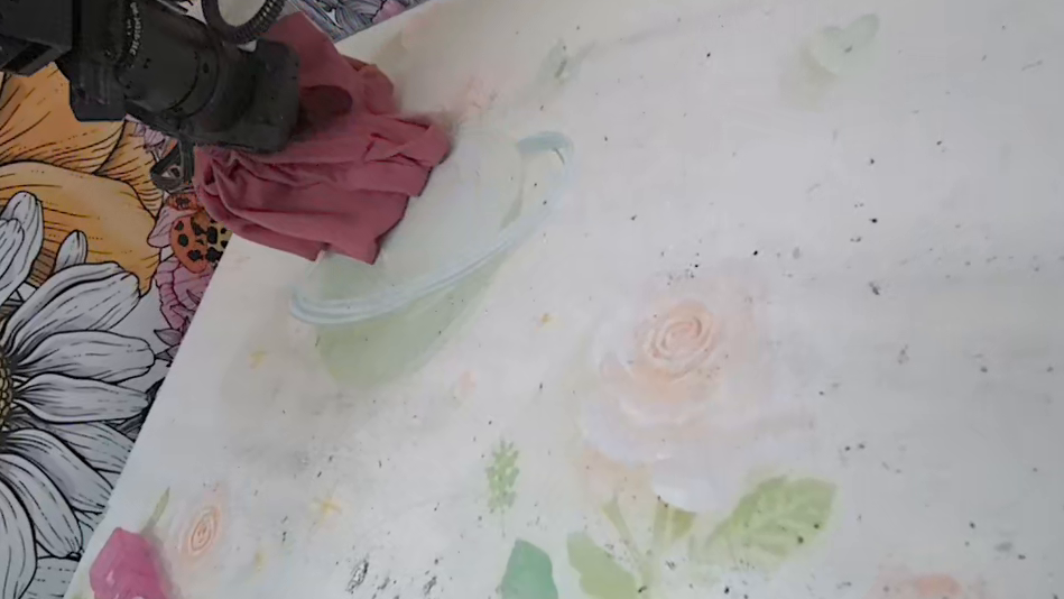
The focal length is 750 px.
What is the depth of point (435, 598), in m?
0.38
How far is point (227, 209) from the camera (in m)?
0.54
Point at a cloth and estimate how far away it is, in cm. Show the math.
Position in the image: (321, 197)
Edges: (255, 240), (374, 69)
Size in the image = √((374 - 255)² + (240 - 69)²) = 208 px
True size ≈ 14.6 cm
Distance = focal length · true size / size in the image = 750 · 14.6 / 208 = 52.6 cm
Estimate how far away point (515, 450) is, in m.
0.39
